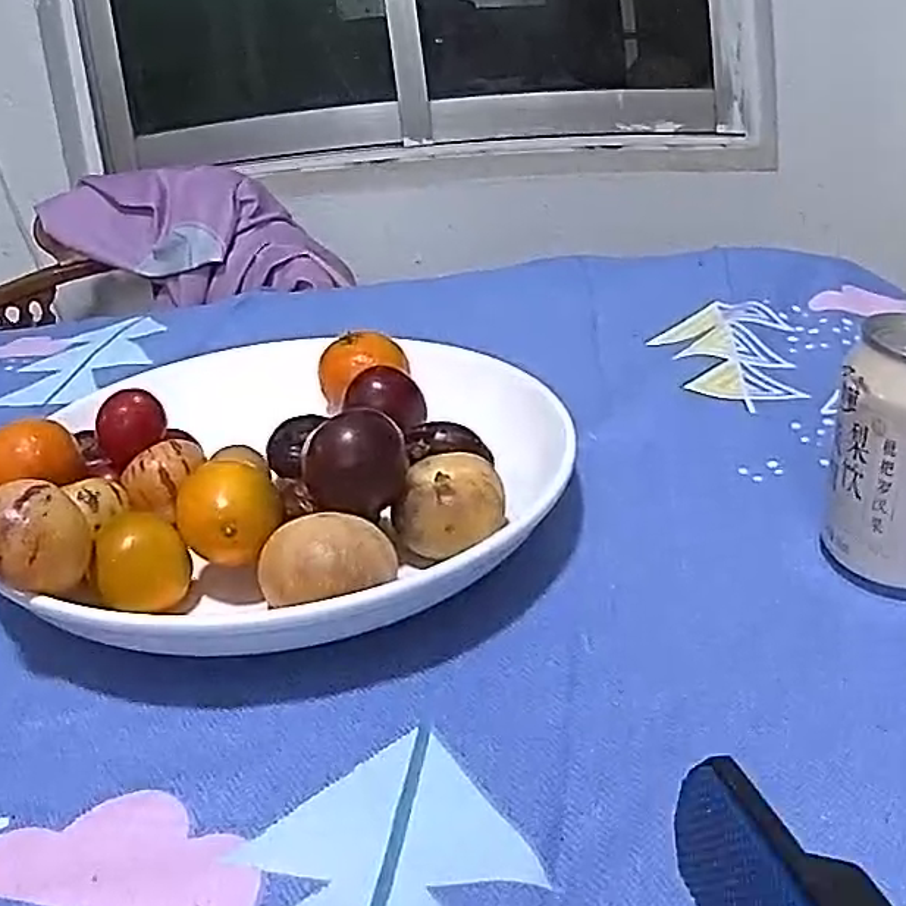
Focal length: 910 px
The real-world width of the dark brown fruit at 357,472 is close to 4 cm.
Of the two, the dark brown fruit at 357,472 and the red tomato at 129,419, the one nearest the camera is the dark brown fruit.
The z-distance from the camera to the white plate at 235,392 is 48 cm.
